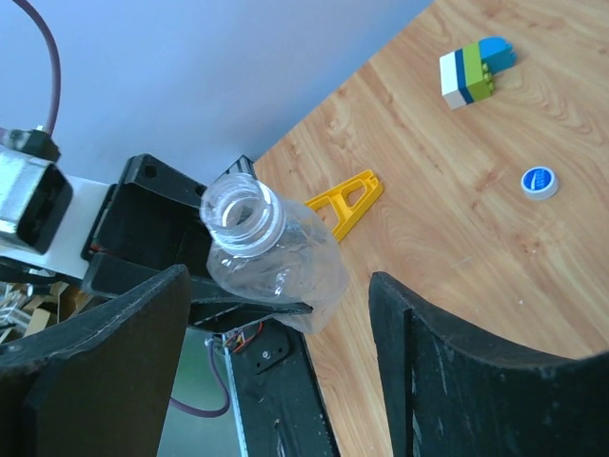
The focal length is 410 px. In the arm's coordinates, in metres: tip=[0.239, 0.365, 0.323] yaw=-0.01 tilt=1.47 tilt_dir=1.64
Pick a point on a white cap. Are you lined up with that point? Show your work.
White cap: at (538, 181)
Going straight down, the gripper lands at: (505, 394)
Error right in the picture ≈ 0.082 m
Error up in the picture ≈ 0.184 m
Picture right, in the arm's axes = (cos(yaw), sin(yaw)) = (cos(-0.01), sin(-0.01)) = (1.000, -0.010)
Picture up, in the arm's axes = (-sin(yaw), cos(yaw)) = (0.010, 1.000)
Move = error right × picture right + error up × picture up = 0.082 × (1.000, -0.010) + 0.184 × (0.010, 1.000) = (0.084, 0.183) m
Goal = tip + move = (0.239, 0.365) + (0.084, 0.183) = (0.323, 0.548) m
Length of the move = √(0.084² + 0.183²) = 0.201 m
Lined up (within 0.02 m)? 0.201 ≥ 0.02, so no
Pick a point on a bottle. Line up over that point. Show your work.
Bottle: at (274, 262)
Going straight down, the gripper lands at: (505, 394)
Error right in the picture ≈ -0.024 m
Error up in the picture ≈ 0.023 m
Picture right, in the arm's axes = (cos(yaw), sin(yaw)) = (cos(-0.01), sin(-0.01)) = (1.000, -0.010)
Picture up, in the arm's axes = (-sin(yaw), cos(yaw)) = (0.010, 1.000)
Move = error right × picture right + error up × picture up = -0.024 × (1.000, -0.010) + 0.023 × (0.010, 1.000) = (-0.024, 0.023) m
Goal = tip + move = (0.239, 0.365) + (-0.024, 0.023) = (0.215, 0.388) m
Length of the move = √((-0.024)² + 0.023²) = 0.033 m
Lined up before the move (within 0.02 m)? 0.033 ≥ 0.02, so no
